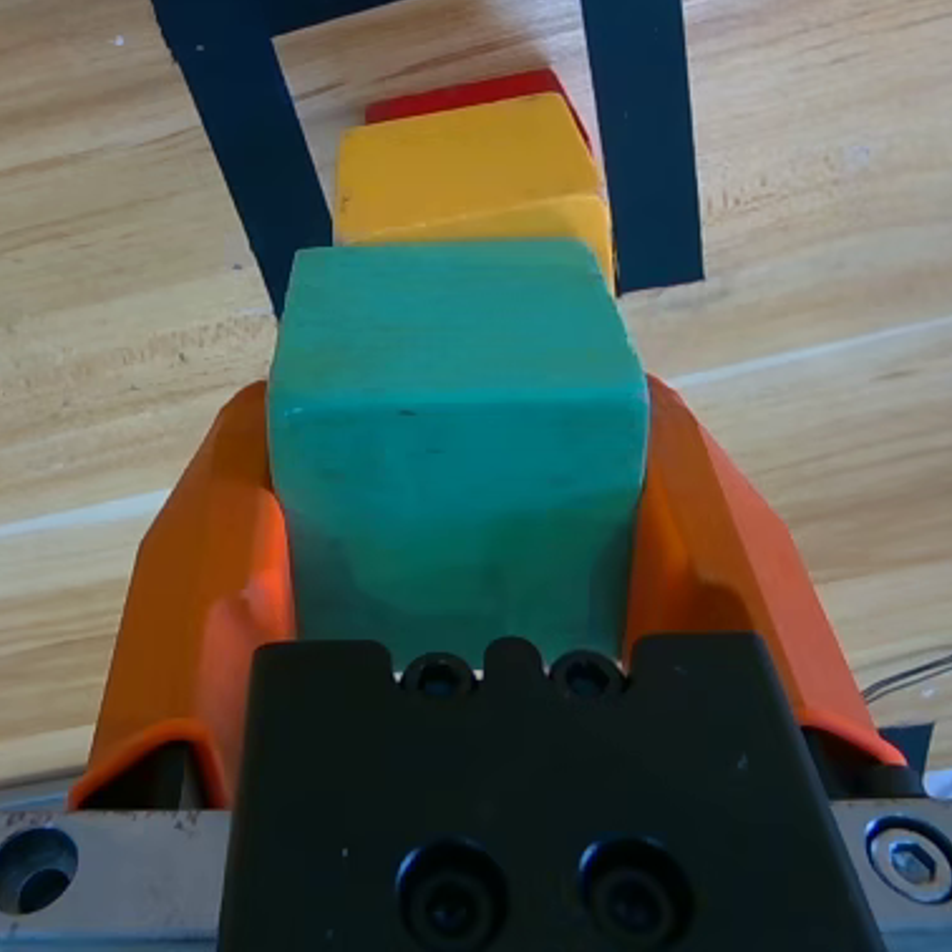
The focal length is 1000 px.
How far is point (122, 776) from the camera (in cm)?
8.2
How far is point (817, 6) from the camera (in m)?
0.200
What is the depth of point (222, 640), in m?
0.093
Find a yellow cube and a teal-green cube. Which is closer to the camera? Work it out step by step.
Yellow cube: pixel (499, 170), depth ~ 14.6 cm
Teal-green cube: pixel (454, 386), depth ~ 10.6 cm
Comparison: 10.6 < 14.6
Closer to the camera: teal-green cube
